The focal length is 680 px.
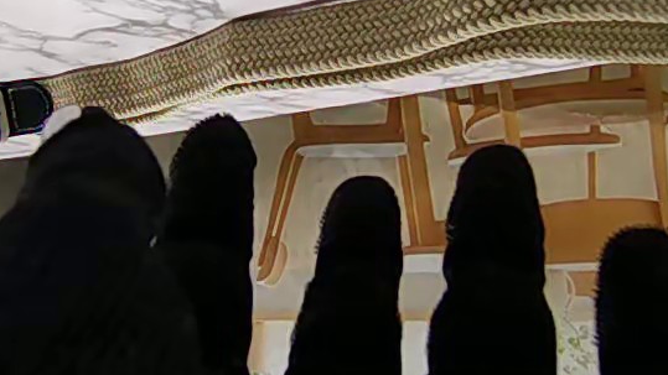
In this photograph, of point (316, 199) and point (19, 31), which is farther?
point (316, 199)

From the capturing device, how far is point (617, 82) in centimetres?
61.3

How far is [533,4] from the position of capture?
24.3 centimetres

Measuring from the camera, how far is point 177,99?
14.15 inches

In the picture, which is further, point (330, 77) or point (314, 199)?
point (314, 199)

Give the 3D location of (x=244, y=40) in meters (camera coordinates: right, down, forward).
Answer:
(-0.043, -0.071, 0.318)

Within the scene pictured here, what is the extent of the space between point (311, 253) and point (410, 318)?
12.1cm

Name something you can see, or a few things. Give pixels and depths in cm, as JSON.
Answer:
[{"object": "tan belt", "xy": [474, 12], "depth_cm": 25.4}]

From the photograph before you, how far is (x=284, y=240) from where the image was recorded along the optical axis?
0.722 meters

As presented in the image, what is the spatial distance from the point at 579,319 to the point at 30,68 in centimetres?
48.4

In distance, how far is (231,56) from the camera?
32.2cm

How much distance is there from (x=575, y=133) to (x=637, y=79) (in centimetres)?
7.1

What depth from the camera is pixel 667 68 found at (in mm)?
598

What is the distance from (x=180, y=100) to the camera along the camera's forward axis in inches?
14.11

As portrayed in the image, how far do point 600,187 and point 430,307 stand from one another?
0.627 feet

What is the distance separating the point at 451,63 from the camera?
0.299 meters

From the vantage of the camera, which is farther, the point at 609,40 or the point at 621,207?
the point at 621,207

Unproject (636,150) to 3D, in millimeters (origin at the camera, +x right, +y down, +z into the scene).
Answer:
(271, -35, 612)
